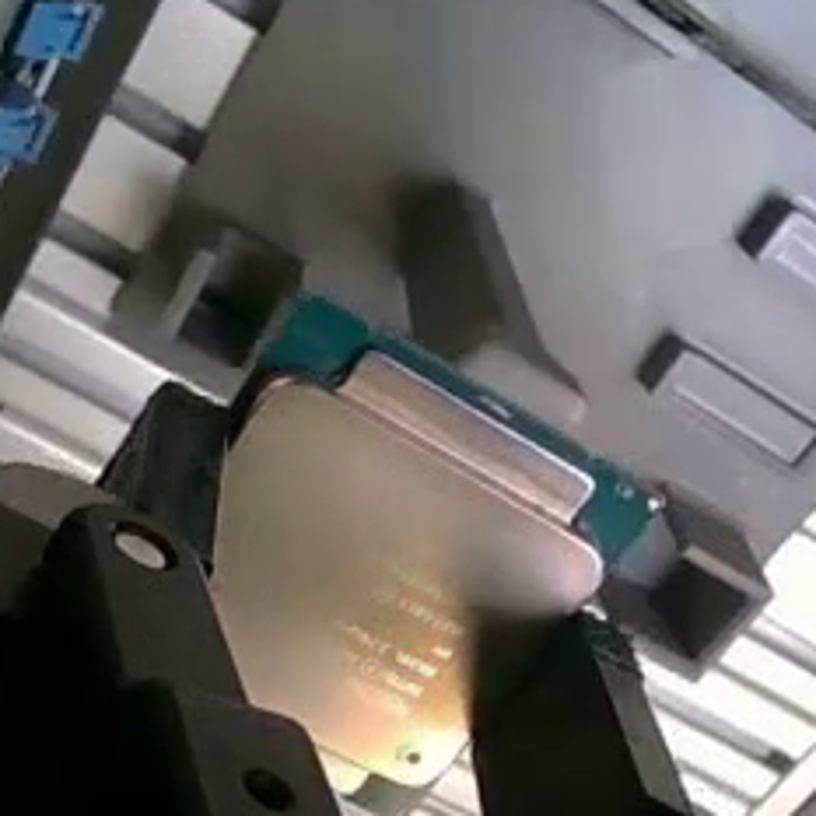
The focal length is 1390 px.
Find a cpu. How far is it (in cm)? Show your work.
Position in the image: (393, 569)
Opposite edges: (233, 436), (471, 637)
Size in the image = √((471 − 233)² + (637 − 436)²) = 312 px
Real size ≈ 3.4 cm
Distance from the camera = focal length × real size / size in the image = 1390 × 3.4 / 312 = 15.1 cm
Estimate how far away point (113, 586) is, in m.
0.103
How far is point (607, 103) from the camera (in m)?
0.372
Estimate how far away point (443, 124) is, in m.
0.375
